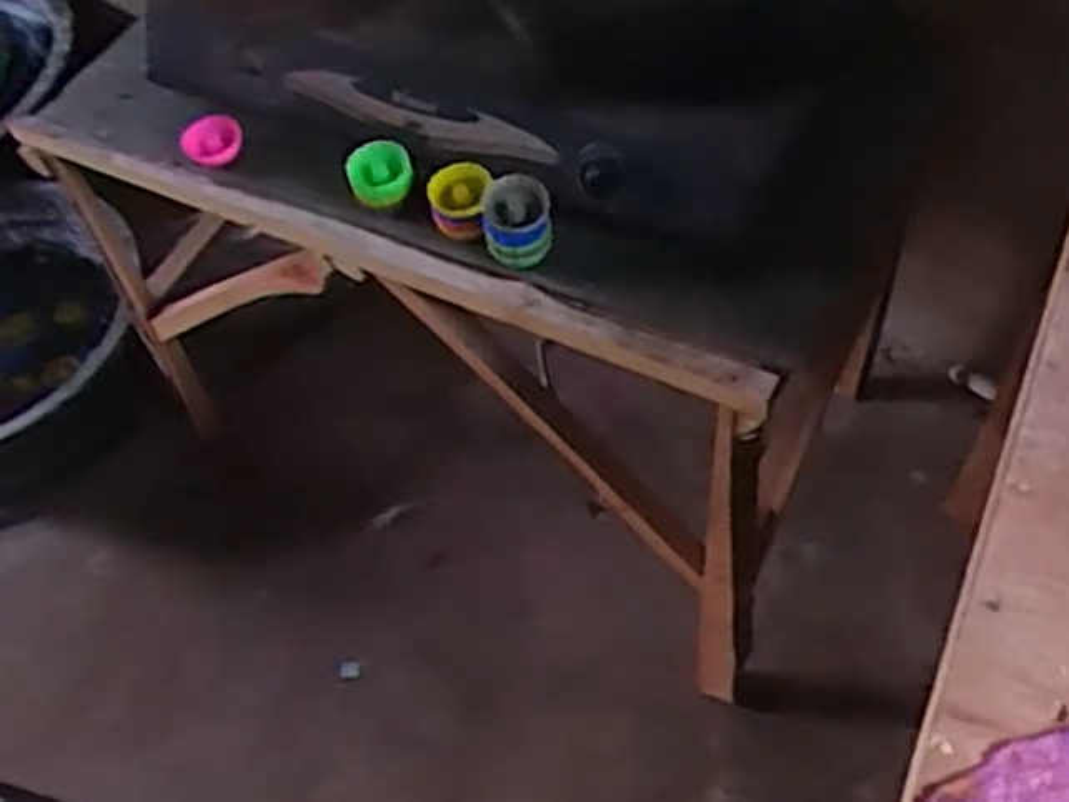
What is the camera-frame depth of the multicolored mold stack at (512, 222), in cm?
108.3
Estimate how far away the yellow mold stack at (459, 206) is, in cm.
110.3
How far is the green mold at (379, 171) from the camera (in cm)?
114.1
